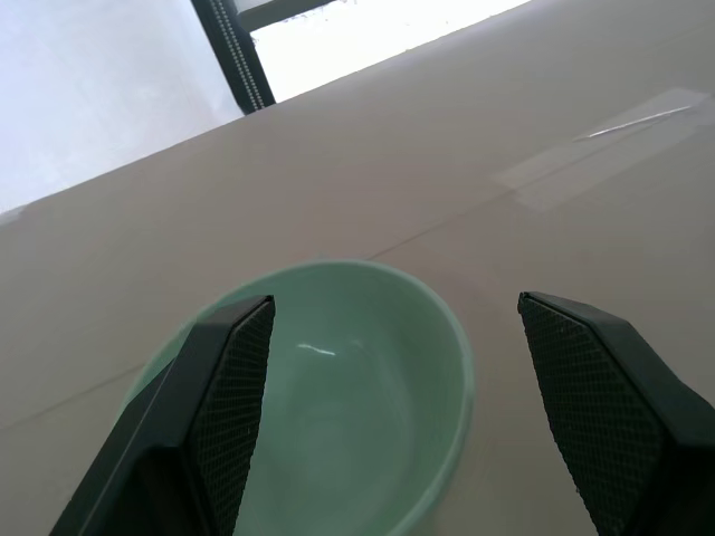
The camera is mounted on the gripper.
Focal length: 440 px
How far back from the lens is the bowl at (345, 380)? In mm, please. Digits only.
205
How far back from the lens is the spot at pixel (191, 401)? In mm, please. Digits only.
61
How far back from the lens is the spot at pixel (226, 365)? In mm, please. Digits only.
69
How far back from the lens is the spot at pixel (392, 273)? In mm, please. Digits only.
193
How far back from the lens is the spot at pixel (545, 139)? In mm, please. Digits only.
351
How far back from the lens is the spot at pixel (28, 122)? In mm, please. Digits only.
706
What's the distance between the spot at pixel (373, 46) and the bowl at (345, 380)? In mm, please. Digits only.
914
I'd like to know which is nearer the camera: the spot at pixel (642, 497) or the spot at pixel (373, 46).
spot at pixel (642, 497)
